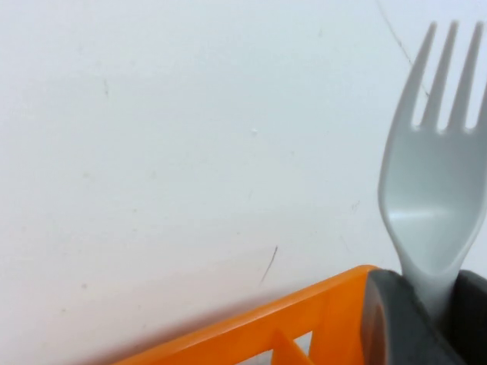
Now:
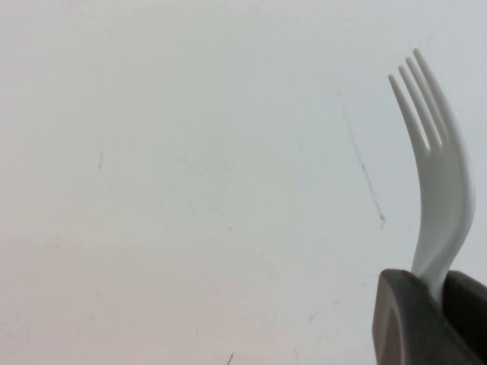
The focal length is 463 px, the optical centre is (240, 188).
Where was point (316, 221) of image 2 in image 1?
[348, 115]
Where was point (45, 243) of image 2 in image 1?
[72, 177]
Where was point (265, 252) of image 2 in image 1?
[295, 154]
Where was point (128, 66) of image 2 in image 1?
out of view
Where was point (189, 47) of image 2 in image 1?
out of view
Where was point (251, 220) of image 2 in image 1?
[274, 125]
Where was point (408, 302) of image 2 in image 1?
on the gripper
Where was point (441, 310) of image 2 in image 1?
on the gripper
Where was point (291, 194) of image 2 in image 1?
[314, 91]
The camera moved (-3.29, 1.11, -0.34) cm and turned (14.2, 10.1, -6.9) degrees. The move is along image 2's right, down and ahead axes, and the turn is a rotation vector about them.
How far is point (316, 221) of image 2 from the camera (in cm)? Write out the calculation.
Same point in image 1: (348, 115)
Lens distortion: small
With the camera's turn undone = (348, 115) rotated by (-14.2, -10.1, 6.9) degrees = (265, 239)
Disparity in x = 265 − 316 = -51 px
Pixels from centre = 265 − 240 = 25 px
Depth = (focal length × move right − pixels from centre × move ahead) / disparity = (463 × (-3.29) − 25 × (-0.34)) / (-51) = (-1523.27 − (-8.5)) / (-51) = -1514.77 / (-51) = 29.7 cm
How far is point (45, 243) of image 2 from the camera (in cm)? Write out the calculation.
Same point in image 1: (72, 177)
Lens distortion: small
With the camera's turn undone = (72, 177) rotated by (-14.2, -10.1, 6.9) degrees = (-37, 270)
Disparity in x = -37 − 45 = -82 px
Pixels from centre = -37 − 240 = -277 px
Depth = (focal length × move right − pixels from centre × move ahead) / disparity = (463 × (-3.29) − (-277) × (-0.34)) / (-82) = (-1523.27 − 94.18) / (-82) = -1617.45 / (-82) = 19.7 cm
